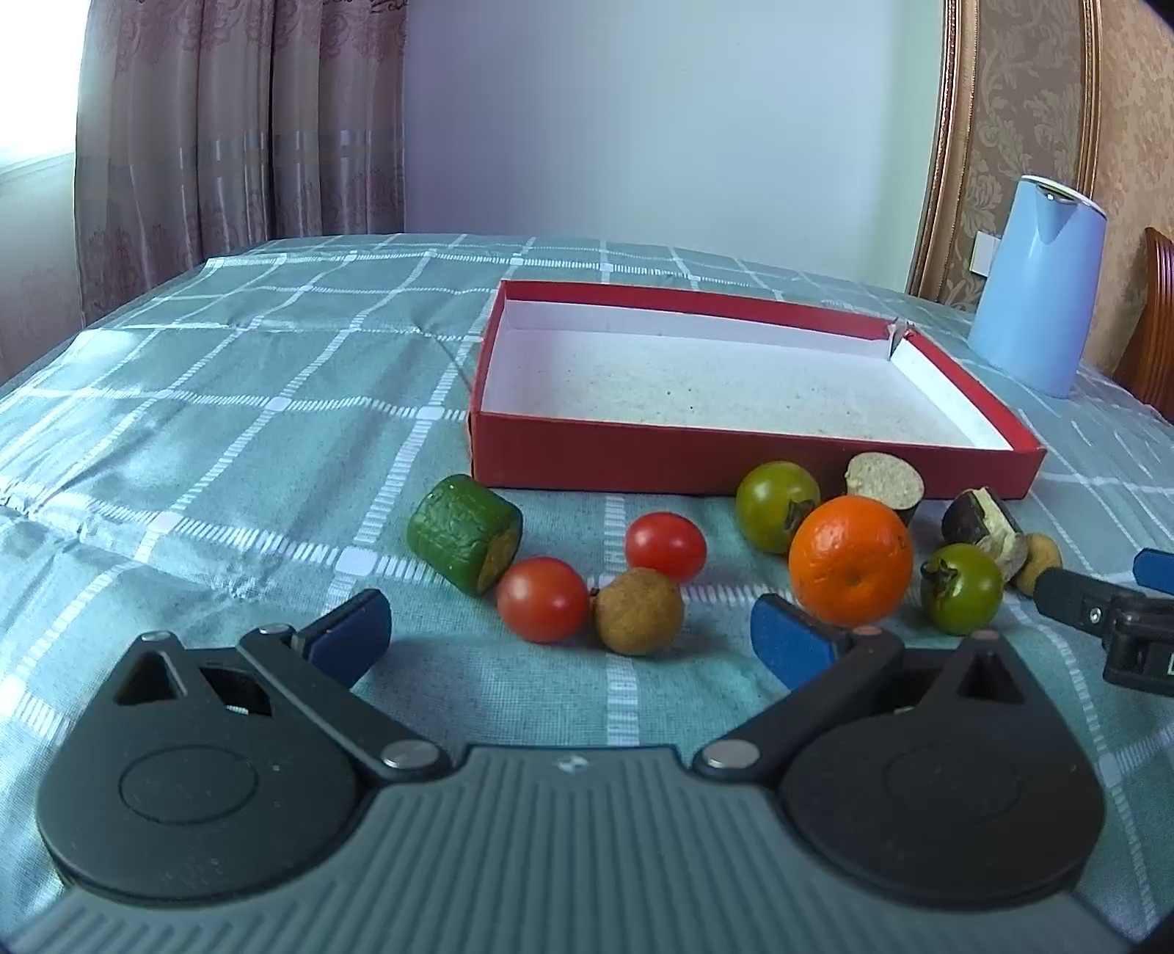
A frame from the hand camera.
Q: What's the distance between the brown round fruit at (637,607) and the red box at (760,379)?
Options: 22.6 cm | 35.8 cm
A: 22.6 cm
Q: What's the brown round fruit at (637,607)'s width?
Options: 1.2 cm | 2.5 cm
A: 2.5 cm
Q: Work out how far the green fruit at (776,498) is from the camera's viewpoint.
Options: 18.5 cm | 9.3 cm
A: 18.5 cm
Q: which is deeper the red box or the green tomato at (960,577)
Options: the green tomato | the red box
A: the red box
